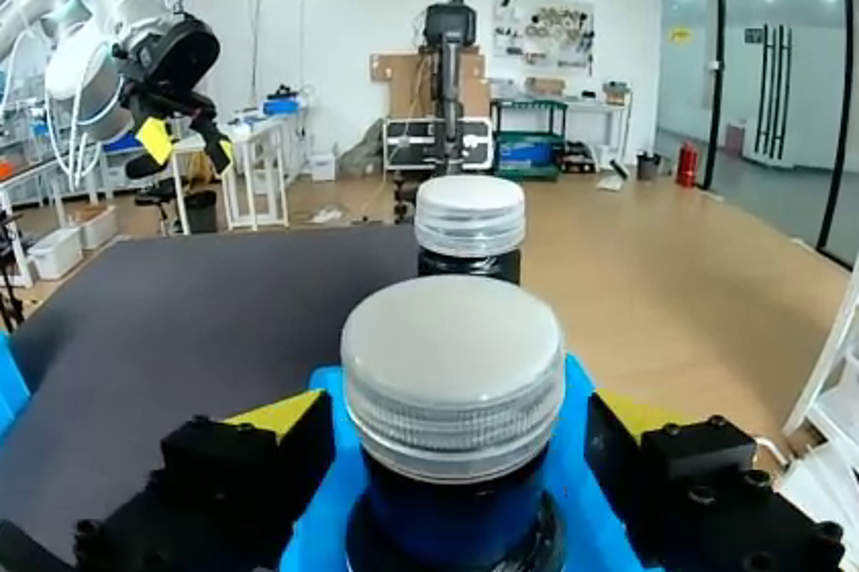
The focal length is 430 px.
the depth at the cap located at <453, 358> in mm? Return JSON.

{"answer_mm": 74}

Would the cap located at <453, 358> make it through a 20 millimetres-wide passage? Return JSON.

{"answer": false}

